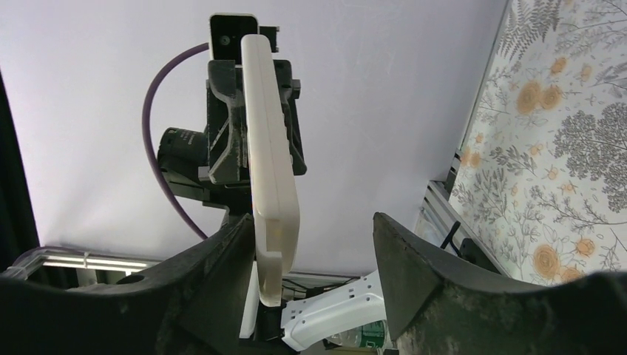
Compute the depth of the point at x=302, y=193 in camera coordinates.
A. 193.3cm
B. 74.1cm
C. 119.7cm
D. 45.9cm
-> B
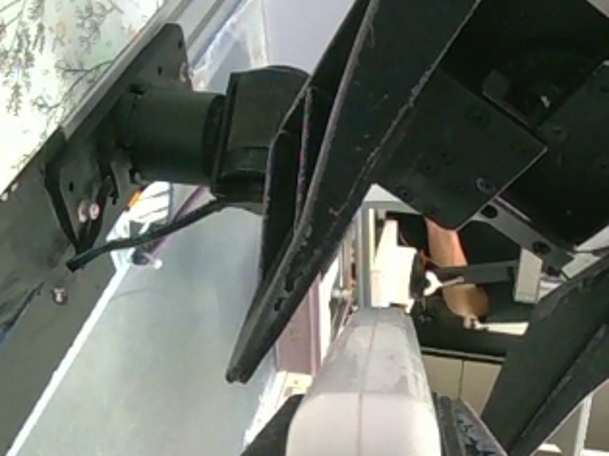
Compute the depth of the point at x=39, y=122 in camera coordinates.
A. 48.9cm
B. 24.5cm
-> A
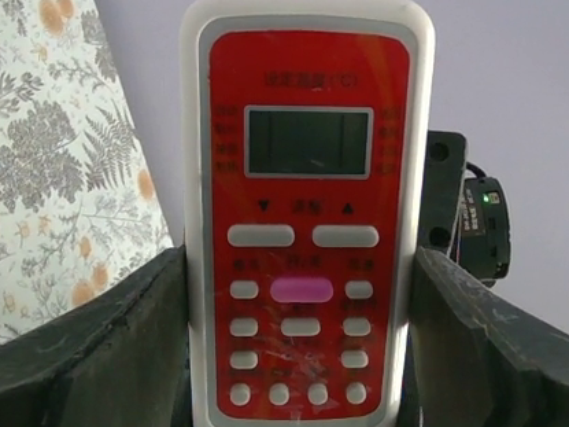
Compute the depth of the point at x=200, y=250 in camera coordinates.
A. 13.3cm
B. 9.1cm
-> A
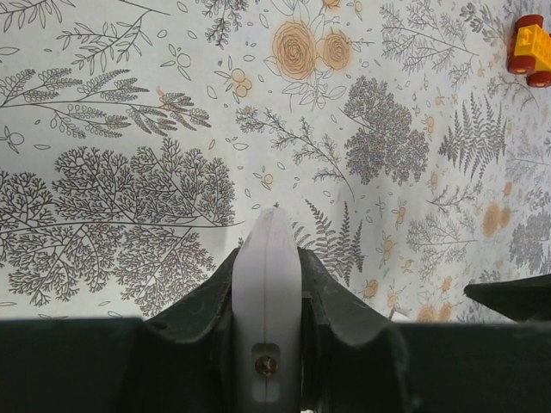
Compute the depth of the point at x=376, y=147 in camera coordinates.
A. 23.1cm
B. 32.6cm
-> B
